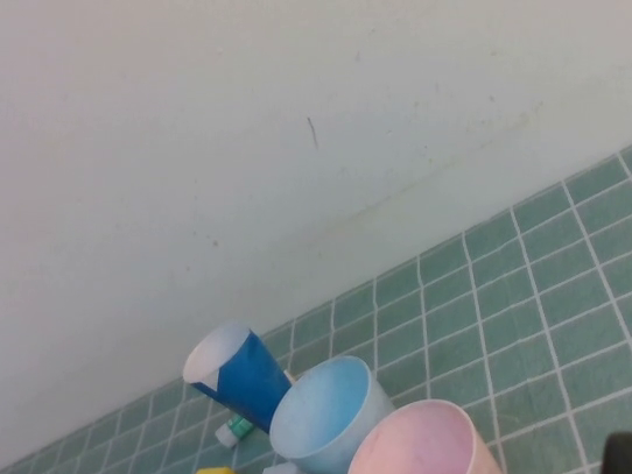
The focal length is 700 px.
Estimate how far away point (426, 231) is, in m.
0.592
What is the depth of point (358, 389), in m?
0.432
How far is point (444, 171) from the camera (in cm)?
56.0
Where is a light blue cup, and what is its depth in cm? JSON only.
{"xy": [335, 404], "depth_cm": 44.1}
